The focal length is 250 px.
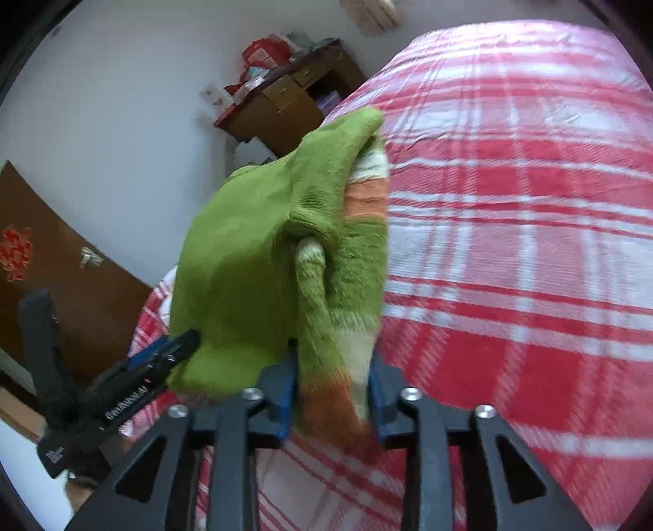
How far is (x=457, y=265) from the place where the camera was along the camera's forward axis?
0.126 m

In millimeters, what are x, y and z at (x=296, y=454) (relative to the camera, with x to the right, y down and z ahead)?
(-19, 105, 126)

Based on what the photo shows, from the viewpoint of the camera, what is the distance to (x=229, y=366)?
0.149 m

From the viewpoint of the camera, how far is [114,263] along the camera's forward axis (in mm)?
1146

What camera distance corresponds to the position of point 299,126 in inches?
53.11

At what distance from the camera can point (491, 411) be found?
0.064 m

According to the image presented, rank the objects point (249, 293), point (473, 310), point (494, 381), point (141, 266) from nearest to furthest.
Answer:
point (494, 381)
point (473, 310)
point (249, 293)
point (141, 266)

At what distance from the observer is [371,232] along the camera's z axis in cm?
13.3

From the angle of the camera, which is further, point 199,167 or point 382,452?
point 199,167

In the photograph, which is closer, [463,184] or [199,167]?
[463,184]

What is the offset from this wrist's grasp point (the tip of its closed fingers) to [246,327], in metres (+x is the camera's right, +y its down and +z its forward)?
(-0.050, -0.009, 0.014)

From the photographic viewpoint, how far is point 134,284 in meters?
1.276

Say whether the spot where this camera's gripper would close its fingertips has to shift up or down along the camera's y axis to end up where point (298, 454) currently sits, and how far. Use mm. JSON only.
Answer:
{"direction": "down", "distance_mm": 68}

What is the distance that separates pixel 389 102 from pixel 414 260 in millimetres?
303

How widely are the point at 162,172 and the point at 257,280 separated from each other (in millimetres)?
1757

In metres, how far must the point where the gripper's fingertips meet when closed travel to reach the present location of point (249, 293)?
0.055

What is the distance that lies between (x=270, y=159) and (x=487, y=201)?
5.678 ft

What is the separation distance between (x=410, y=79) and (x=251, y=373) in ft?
1.625

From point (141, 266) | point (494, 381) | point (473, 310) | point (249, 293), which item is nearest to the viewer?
point (494, 381)

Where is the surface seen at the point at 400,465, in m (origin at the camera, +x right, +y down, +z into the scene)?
(0.034, 0.088, 0.092)

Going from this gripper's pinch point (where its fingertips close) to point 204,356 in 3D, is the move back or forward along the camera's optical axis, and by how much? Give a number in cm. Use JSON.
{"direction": "forward", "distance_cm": 3.7}

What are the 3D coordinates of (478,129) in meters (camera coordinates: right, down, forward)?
(0.138, -0.140, 0.170)

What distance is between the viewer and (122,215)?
117.1 centimetres

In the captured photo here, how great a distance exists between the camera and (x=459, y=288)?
121 mm

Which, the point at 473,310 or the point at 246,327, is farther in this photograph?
the point at 246,327

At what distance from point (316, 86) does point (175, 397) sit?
2.123m

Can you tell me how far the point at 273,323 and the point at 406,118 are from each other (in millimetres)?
273
